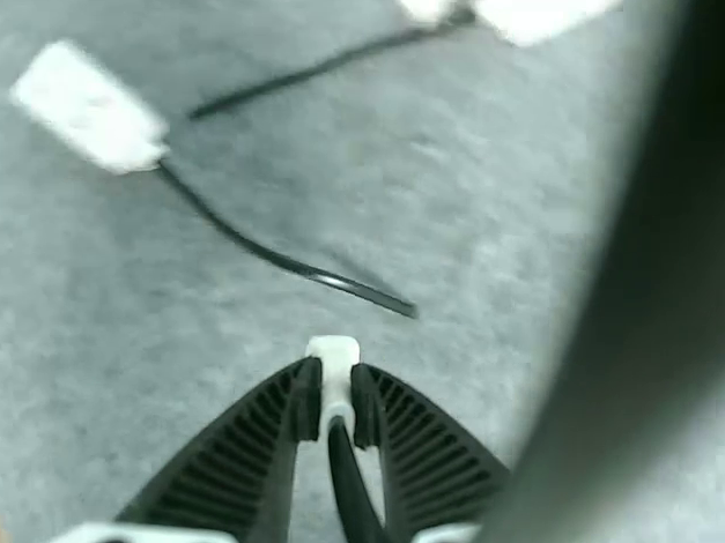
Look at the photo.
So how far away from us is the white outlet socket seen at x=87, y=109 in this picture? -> 9 in.
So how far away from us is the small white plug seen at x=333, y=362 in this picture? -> 5 in.
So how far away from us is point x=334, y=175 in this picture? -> 9 in.
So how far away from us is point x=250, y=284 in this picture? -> 9 in.
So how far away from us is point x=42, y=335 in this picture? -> 9 in.
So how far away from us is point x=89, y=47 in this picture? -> 9 in.
